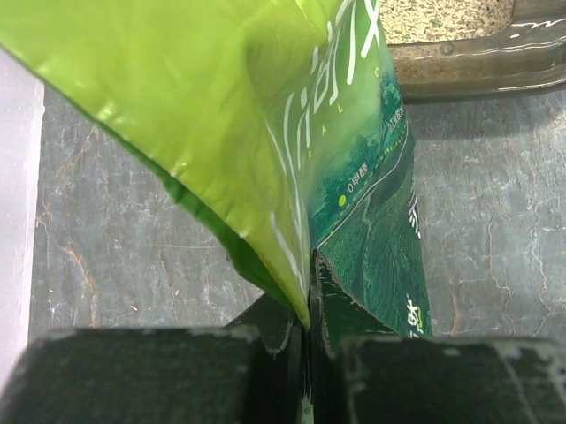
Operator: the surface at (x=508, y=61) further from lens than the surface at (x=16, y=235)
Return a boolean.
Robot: False
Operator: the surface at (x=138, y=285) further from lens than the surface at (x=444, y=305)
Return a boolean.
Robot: True
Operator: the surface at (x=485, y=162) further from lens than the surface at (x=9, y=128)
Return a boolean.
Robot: False
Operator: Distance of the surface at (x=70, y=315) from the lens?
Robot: Depth: 496 mm.
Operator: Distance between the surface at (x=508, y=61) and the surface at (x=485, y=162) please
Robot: Estimated: 96 mm.
